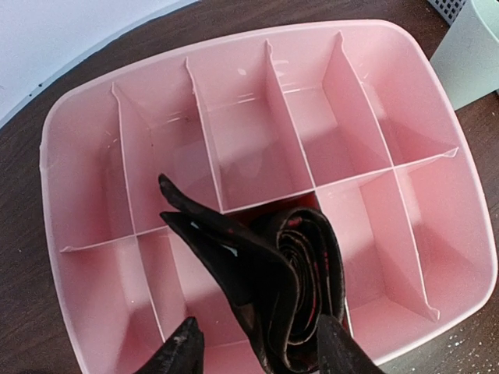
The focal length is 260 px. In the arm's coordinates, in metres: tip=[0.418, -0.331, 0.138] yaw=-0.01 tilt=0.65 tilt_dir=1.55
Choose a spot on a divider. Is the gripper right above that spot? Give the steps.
Divider: pixel (257, 157)
Spot straight below the gripper: (259, 316)
Gap right in the image ≈ -0.002 m
Gap up in the image ≈ 0.112 m
Image right, in the arm's axes = (cos(yaw), sin(yaw)) = (cos(-0.01), sin(-0.01)) = (1.000, -0.010)
Image up, in the arm's axes = (-sin(yaw), cos(yaw)) = (0.010, 1.000)
Move = gap right × image right + gap up × image up = -0.002 × (1.000, -0.010) + 0.112 × (0.010, 1.000) = (-0.001, 0.112) m
New position = tip + move = (0.418, -0.331) + (-0.001, 0.112) = (0.417, -0.219) m
Distance to move = √((-0.001)² + 0.112²) = 0.112 m
Lined up (within 0.02 m)? 0.112 ≥ 0.02, so no
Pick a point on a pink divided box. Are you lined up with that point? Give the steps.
Pink divided box: pixel (328, 116)
Spot straight below the gripper: (259, 316)
Gap right in the image ≈ 0.065 m
Gap up in the image ≈ 0.155 m
Image right, in the arm's axes = (cos(yaw), sin(yaw)) = (cos(-0.01), sin(-0.01)) = (1.000, -0.010)
Image up, in the arm's axes = (-sin(yaw), cos(yaw)) = (0.010, 1.000)
Move = gap right × image right + gap up × image up = 0.065 × (1.000, -0.010) + 0.155 × (0.010, 1.000) = (0.067, 0.154) m
New position = tip + move = (0.418, -0.331) + (0.067, 0.154) = (0.485, -0.177) m
Distance to move = √(0.067² + 0.154²) = 0.168 m
Lined up (within 0.02 m)? 0.168 ≥ 0.02, so no
